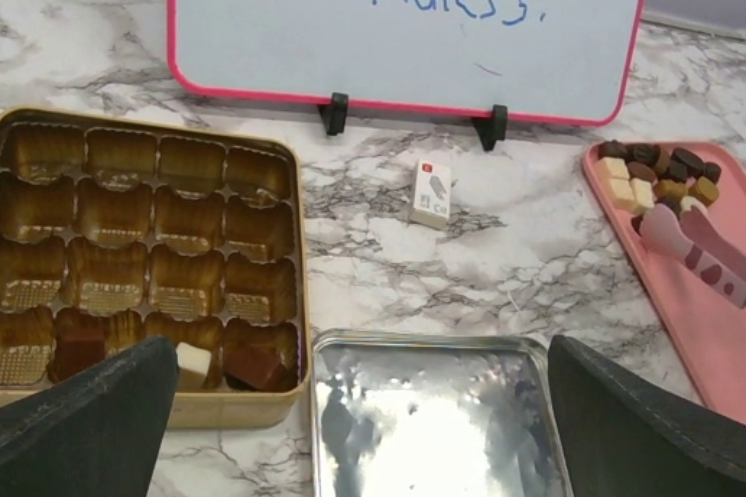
With x growing to the right, is centre_x minus the gold tin @ column 135, row 240's x greater than zero?
yes
If this photo were mirrored left to right, would the gold tin @ column 135, row 240 end up on the left half?
no
